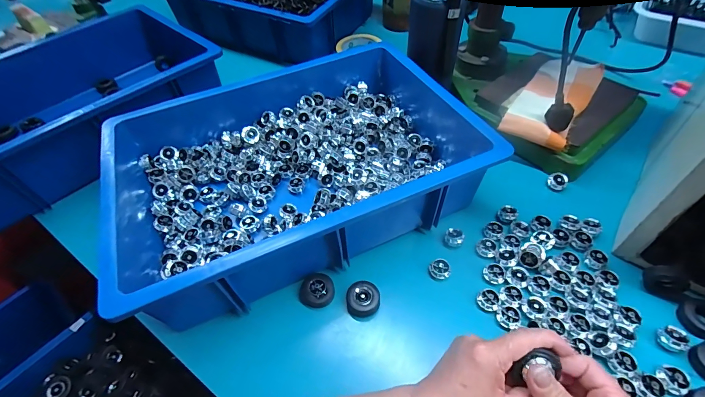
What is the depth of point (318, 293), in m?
0.389
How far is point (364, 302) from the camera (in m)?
0.376
